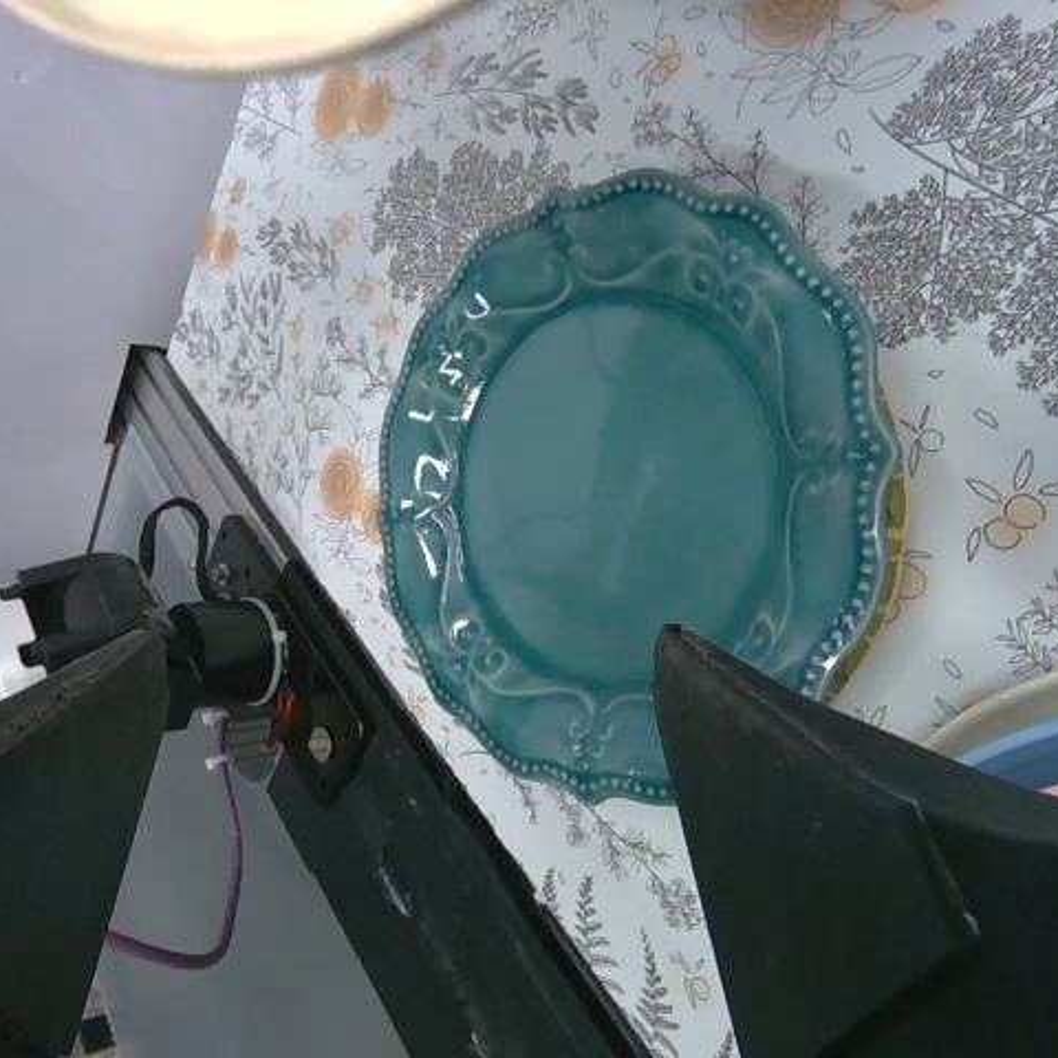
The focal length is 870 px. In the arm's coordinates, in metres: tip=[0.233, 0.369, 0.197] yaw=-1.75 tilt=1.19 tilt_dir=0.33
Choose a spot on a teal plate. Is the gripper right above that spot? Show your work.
Teal plate: pixel (640, 439)
Spot straight below the gripper: (799, 634)
Error right in the image: about -0.056 m
Error up in the image: about 0.062 m
Image right, in the arm's axes = (cos(yaw), sin(yaw)) = (cos(-1.75), sin(-1.75)) = (-0.178, -0.984)
Image up, in the arm's axes = (-sin(yaw), cos(yaw)) = (0.984, -0.178)
Move = error right * image right + error up * image up = -0.056 * (-0.178, -0.984) + 0.062 * (0.984, -0.178) = (0.071, 0.044) m
Goal = tip + move = (0.233, 0.369) + (0.071, 0.044) = (0.304, 0.413) m
Length of the move = sqrt(0.071^2 + 0.044^2) = 0.084 m
Lined up (within 0.02 m)? 0.084 >= 0.02, so no
